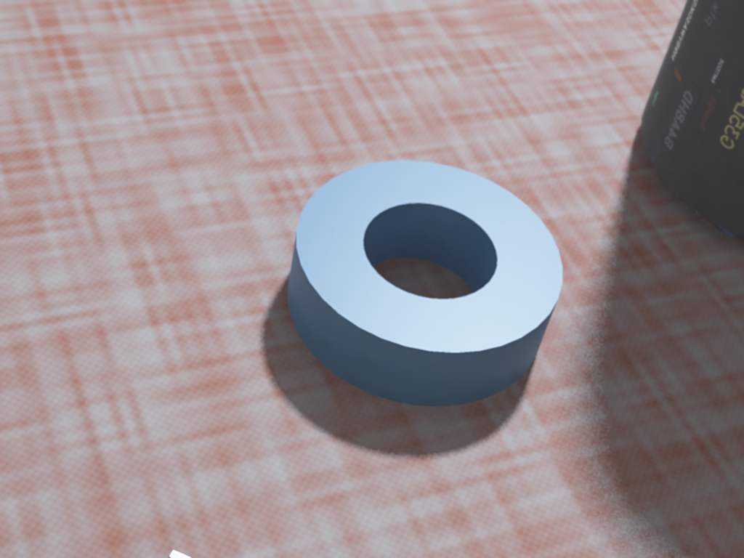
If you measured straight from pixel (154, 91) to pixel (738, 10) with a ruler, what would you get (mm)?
157 mm

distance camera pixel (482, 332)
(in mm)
269 mm

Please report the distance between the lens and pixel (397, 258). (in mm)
308 mm

